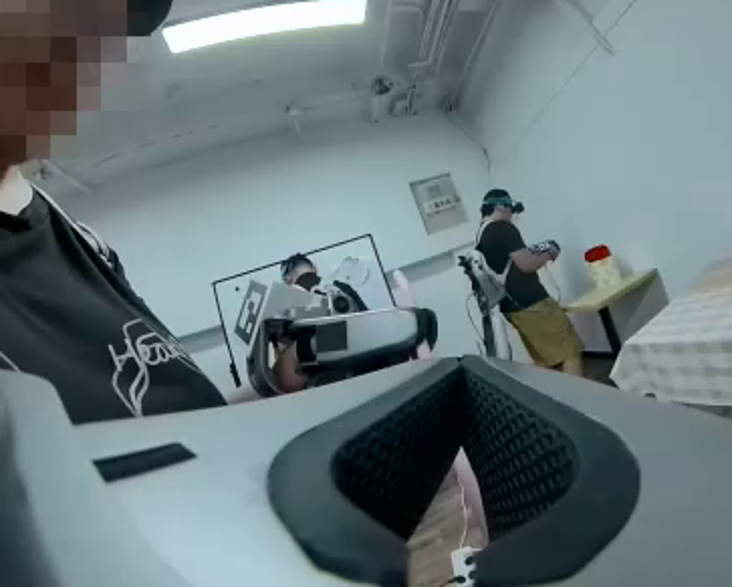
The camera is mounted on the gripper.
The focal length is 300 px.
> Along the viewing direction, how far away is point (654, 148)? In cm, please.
103.2 centimeters.
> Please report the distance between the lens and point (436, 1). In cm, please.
154.4 centimeters.
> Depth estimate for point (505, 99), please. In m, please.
2.087 meters.
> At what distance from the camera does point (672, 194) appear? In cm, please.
104.7 centimeters.
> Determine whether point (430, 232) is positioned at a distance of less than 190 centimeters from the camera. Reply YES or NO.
NO.
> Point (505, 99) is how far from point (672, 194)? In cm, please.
168.2 centimeters.
